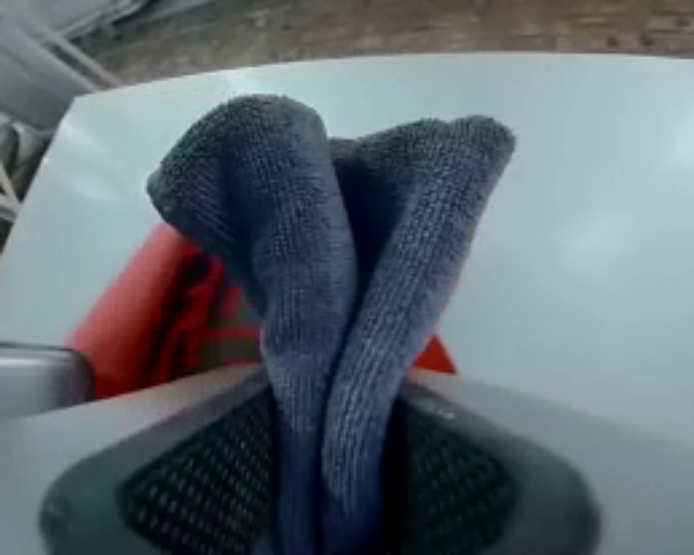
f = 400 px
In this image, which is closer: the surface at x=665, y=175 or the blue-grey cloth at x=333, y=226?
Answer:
It looks like the blue-grey cloth at x=333, y=226 is nearer.
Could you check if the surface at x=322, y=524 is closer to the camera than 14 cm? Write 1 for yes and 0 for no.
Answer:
1
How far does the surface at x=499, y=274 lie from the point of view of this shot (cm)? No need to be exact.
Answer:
The surface at x=499, y=274 sits about 14 cm away.
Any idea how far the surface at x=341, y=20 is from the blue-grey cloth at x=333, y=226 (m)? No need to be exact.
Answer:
Looks like 1.20 m.
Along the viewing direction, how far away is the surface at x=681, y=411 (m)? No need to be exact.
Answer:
Roughly 0.11 m from the viewpoint.
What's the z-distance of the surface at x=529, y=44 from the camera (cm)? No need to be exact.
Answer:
It's roughly 78 cm from the lens.
